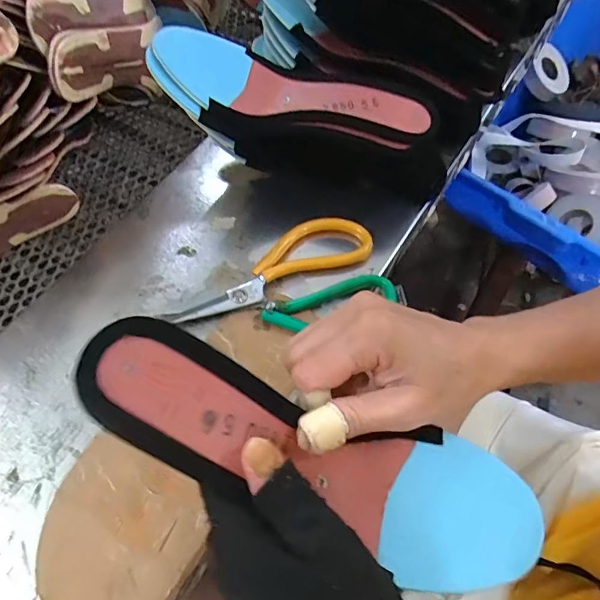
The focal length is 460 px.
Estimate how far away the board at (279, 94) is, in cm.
36.3
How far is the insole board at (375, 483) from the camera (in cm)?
21.7
